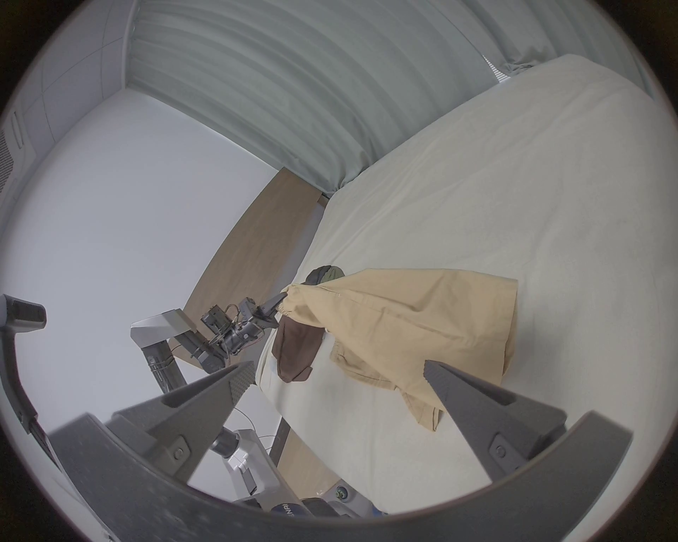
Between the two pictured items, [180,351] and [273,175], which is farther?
[273,175]

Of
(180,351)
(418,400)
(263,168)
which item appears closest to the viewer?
(418,400)

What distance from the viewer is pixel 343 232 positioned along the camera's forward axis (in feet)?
2.903

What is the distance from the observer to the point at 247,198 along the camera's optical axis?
3.855ft

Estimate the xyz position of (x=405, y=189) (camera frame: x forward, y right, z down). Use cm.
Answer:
(63.5, 25.4, -31.1)

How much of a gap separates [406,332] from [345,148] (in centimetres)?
125.2

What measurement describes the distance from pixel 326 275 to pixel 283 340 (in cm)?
29.2

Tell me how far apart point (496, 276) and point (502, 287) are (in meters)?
0.022

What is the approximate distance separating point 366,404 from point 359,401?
0.021 m

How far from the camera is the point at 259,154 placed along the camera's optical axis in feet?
4.052

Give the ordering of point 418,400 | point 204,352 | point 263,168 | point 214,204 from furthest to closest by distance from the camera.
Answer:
point 263,168 → point 214,204 → point 204,352 → point 418,400

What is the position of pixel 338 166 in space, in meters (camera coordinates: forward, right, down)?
(1.242, 0.000, -0.775)

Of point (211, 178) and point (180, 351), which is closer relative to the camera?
point (180, 351)

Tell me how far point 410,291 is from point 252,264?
990mm

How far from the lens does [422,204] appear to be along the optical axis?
51.5cm

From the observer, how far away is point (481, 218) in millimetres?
325

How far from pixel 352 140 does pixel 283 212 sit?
679mm

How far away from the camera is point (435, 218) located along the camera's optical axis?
1.450ft

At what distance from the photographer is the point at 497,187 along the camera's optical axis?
0.315 m

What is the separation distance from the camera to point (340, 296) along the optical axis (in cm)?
34.1

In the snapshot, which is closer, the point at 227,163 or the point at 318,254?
the point at 318,254

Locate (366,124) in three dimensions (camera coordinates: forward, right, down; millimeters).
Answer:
(931, 171, -906)

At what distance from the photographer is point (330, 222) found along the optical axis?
1.131m
